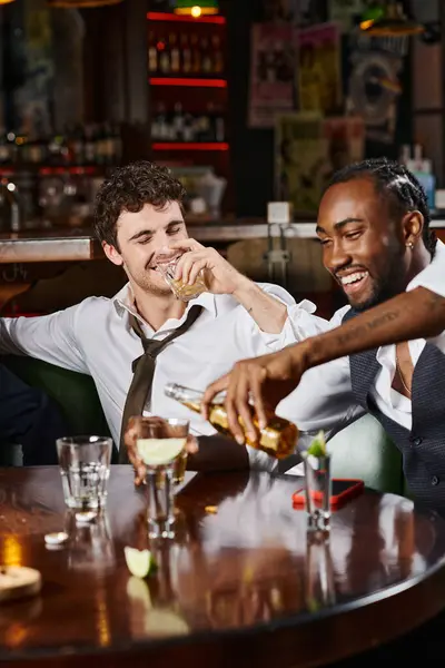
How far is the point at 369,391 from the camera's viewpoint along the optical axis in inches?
95.4

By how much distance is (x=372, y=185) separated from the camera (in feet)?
7.72

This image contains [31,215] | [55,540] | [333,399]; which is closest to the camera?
[55,540]

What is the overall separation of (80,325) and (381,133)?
6.80 m

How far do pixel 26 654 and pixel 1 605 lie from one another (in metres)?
0.18

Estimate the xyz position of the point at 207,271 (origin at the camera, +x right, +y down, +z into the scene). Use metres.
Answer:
(-0.04, -0.16, 2.84)

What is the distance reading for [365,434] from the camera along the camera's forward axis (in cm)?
275

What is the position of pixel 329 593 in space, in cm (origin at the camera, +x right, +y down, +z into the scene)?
(14, 34, 146)

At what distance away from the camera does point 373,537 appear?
173 centimetres

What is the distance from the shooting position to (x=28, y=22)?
8703mm

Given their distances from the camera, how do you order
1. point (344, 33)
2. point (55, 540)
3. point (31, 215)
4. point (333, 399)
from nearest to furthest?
point (55, 540) < point (333, 399) < point (31, 215) < point (344, 33)

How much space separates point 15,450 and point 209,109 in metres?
5.69

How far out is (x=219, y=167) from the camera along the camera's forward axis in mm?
8500

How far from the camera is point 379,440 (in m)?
2.74

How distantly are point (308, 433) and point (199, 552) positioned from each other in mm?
976

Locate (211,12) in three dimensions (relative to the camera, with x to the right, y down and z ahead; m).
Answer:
(-0.07, -2.01, 7.06)

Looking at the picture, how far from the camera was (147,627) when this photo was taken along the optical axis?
4.44 ft

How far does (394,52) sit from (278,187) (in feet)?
5.01

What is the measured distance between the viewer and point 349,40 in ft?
30.7

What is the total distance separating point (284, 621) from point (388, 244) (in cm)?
113

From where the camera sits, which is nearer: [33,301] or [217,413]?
[217,413]

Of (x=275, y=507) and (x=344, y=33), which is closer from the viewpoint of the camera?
(x=275, y=507)

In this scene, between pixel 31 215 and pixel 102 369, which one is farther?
pixel 31 215
